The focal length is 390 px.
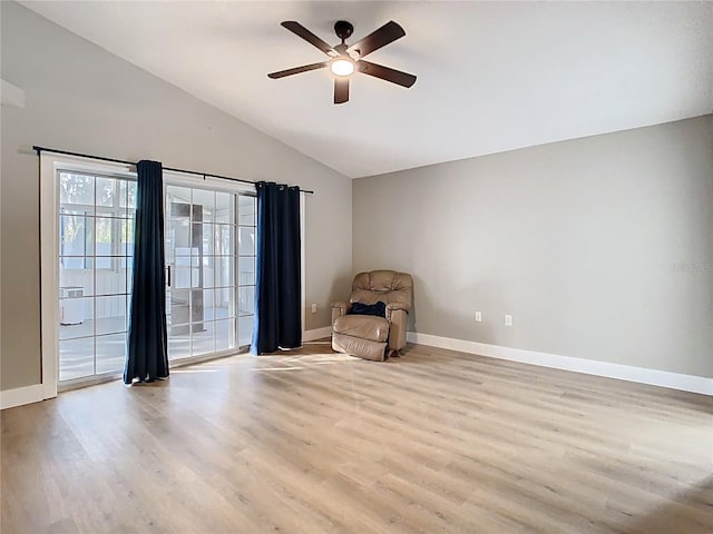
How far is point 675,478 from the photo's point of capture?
219 centimetres

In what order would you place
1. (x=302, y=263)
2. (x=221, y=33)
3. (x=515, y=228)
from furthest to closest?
1. (x=302, y=263)
2. (x=515, y=228)
3. (x=221, y=33)

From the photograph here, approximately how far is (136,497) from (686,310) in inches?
177

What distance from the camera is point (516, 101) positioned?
352cm

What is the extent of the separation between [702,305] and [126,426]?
4874 mm

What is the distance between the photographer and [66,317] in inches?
148

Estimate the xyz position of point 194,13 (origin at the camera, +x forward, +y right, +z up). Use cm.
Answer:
(297, -125, 195)

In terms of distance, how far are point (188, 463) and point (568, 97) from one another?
4022 millimetres

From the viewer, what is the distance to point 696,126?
347 centimetres

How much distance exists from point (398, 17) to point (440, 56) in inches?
20.2

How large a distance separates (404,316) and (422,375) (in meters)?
0.92

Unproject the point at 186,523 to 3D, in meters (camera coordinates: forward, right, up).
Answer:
(1.81, -0.79, -1.20)

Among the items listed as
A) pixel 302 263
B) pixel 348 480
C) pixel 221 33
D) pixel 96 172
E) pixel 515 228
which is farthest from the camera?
pixel 302 263

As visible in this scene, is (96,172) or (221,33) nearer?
(221,33)

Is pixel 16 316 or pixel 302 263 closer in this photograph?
pixel 16 316

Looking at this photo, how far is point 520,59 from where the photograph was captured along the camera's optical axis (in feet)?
9.62

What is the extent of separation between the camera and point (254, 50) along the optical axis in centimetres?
332

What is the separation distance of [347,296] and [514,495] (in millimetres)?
4278

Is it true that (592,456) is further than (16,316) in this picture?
No

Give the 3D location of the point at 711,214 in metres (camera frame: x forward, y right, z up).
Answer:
(3.39, 3.11, 0.46)

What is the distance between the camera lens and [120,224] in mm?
4012

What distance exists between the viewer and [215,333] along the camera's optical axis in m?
4.86

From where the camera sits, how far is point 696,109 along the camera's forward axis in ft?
11.0
